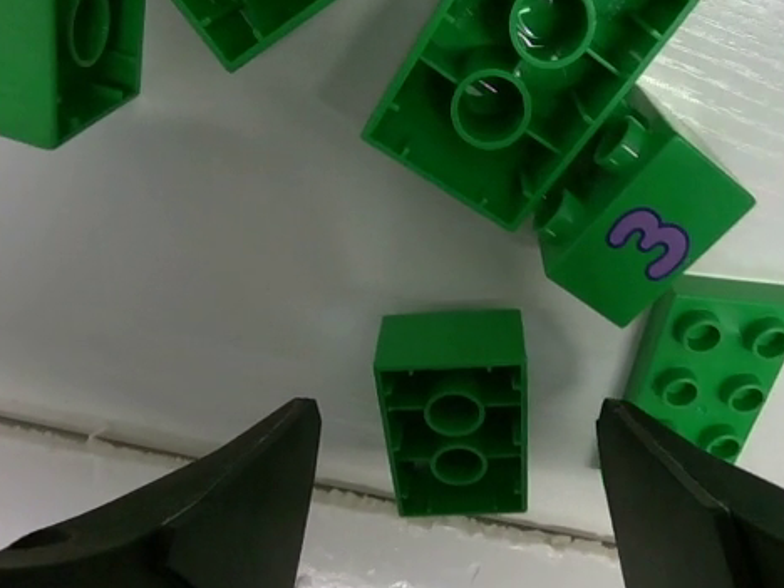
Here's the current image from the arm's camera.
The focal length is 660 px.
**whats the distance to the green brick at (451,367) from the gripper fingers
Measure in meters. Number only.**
0.017

